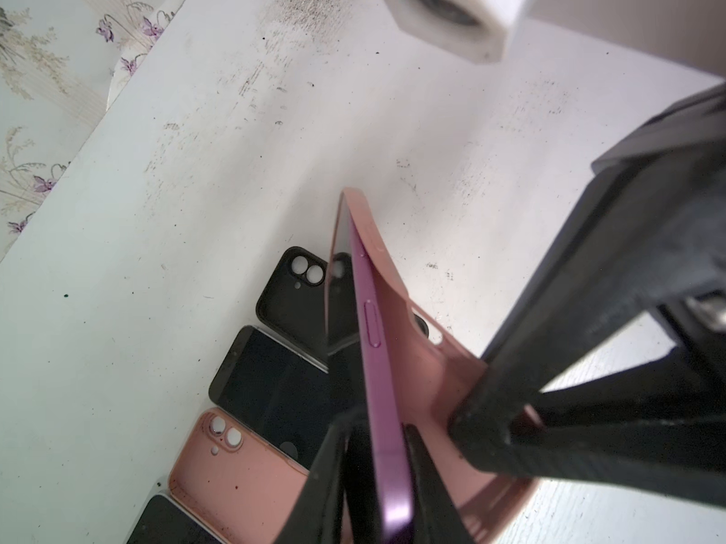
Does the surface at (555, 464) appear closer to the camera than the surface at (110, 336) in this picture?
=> yes
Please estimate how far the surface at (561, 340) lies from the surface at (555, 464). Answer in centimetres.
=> About 3.2 centimetres.
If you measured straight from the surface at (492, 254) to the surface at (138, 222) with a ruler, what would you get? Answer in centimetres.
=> Somewhere around 36.9 centimetres.
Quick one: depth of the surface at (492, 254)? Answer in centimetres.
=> Close to 26.9 centimetres.
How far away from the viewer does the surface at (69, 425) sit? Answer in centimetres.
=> Around 30.8 centimetres.
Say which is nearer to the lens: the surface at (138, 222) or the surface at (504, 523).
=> The surface at (504, 523) is the nearer one.
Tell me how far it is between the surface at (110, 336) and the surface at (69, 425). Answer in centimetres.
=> Estimated: 8.4 centimetres.
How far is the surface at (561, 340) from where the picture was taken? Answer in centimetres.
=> The surface at (561, 340) sits about 6.2 centimetres away.
